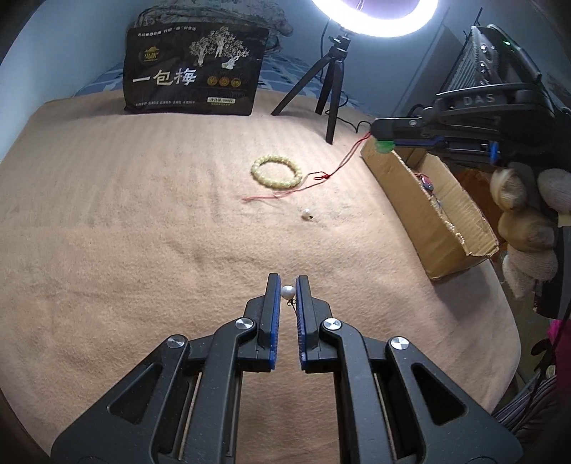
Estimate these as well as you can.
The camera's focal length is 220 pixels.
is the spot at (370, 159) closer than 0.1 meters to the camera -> No.
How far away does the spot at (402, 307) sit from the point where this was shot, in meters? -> Around 0.192 meters.
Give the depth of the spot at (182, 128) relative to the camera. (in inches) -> Around 10.8 inches.
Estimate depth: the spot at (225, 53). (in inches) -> The spot at (225, 53) sits about 10.5 inches away.
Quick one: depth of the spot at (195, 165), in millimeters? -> About 232 millimeters from the camera.
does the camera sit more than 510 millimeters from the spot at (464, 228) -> No.
